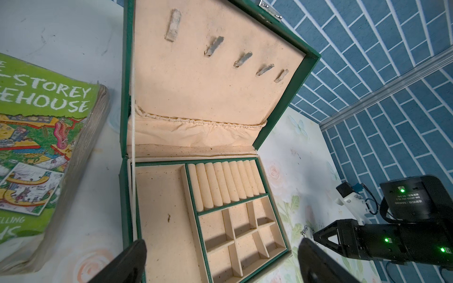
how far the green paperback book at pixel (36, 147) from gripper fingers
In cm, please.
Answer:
20.5 centimeters.
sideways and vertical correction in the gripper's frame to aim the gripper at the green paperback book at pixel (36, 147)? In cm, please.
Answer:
Left: 18.7 centimeters, up: 2.0 centimeters.
